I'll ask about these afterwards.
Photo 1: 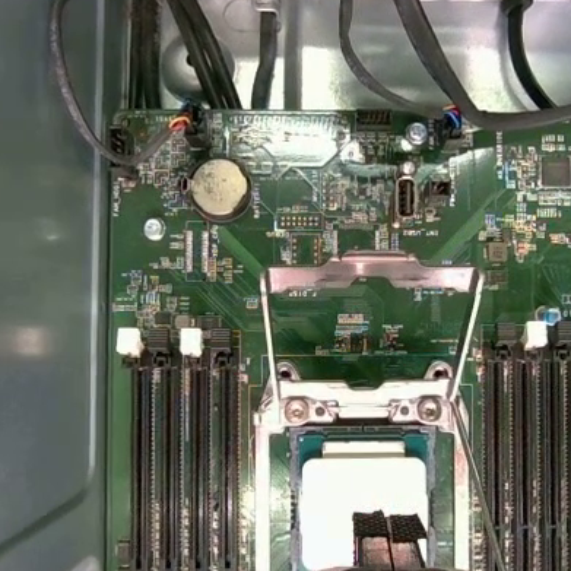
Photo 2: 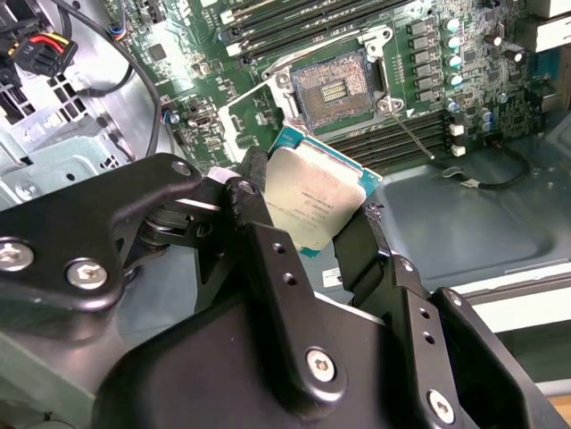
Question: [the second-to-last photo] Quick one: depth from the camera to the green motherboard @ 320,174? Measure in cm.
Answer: Around 21.0 centimeters.

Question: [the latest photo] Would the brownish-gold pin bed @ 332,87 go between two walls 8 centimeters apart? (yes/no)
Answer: yes

